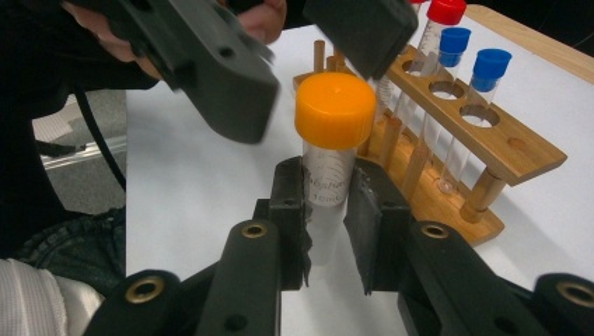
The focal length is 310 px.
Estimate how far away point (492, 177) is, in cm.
18.1
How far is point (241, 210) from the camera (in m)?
0.25
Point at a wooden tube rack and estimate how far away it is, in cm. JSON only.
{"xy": [519, 156], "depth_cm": 16.1}
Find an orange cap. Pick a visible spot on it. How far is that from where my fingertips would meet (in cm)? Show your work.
Where the fingertips would meet: pixel (320, 185), depth ~ 11.2 cm
Orange cap: pixel (335, 108), depth ~ 6.1 cm
Forward = object depth - fingertip depth = 6.1 - 11.2 = -5.1 cm
Right of the fingertips ~ -0.1 cm
Down from the fingertips ~ -1.8 cm
Distance = sqrt(forward**2 + right**2 + down**2) = sqrt((-5.1)**2 + (-0.1)**2 + (-1.8)**2) = 5.4 cm
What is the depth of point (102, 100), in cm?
141.8
